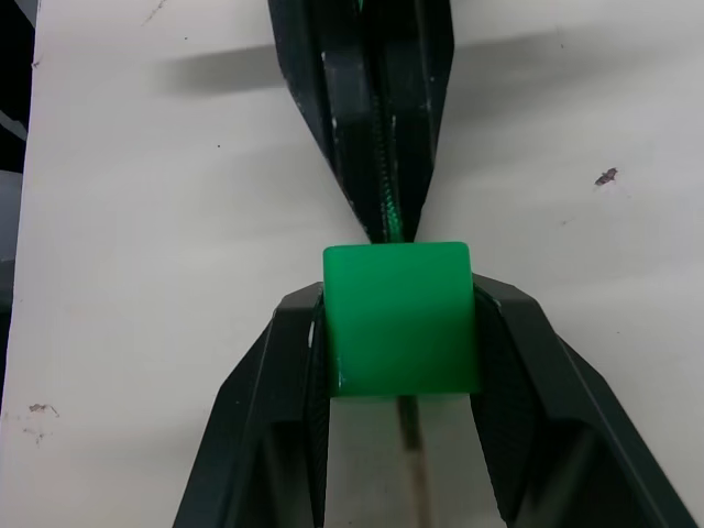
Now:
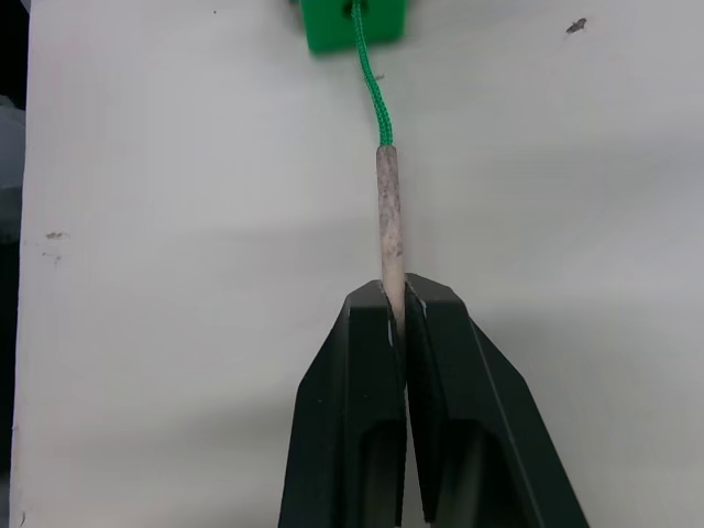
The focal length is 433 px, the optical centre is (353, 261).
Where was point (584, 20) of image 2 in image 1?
[615, 170]
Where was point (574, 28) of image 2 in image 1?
[604, 179]
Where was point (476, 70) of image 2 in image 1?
[498, 226]
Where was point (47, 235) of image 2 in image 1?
[30, 407]
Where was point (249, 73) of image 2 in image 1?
[252, 217]
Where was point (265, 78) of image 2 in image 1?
[270, 225]
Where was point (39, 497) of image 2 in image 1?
out of view
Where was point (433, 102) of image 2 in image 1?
hidden
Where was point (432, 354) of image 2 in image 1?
on the gripper
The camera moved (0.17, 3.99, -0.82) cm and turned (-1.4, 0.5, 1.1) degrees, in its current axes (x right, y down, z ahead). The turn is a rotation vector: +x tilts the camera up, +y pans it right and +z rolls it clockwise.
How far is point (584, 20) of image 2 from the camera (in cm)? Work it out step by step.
Match in image 1: (615, 170)
Lens distortion: small
Corrected for the turn = (615, 170) rotated by (1.4, -0.5, -1.1) degrees = (609, 154)
Shift in y = 154 - 20 = 134 px
Pixels from centre = 154 - 261 = -107 px
Depth = (focal length * move down - pixels from centre * move ahead) / shift = (433 * 3.99 - (-107) * (-0.82)) / 134 = (1727.67 - 87.74) / 134 = 1639.93 / 134 = 12.2 cm
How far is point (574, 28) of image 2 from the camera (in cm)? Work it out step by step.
Match in image 1: (604, 179)
Lens distortion: small
Corrected for the turn = (604, 179) rotated by (1.4, -0.5, -1.1) degrees = (599, 164)
Shift in y = 164 - 28 = 136 px
Pixels from centre = 164 - 261 = -97 px
Depth = (focal length * move down - pixels from centre * move ahead) / shift = (433 * 3.99 - (-97) * (-0.82)) / 136 = (1727.67 - 79.54) / 136 = 1648.13 / 136 = 12.1 cm
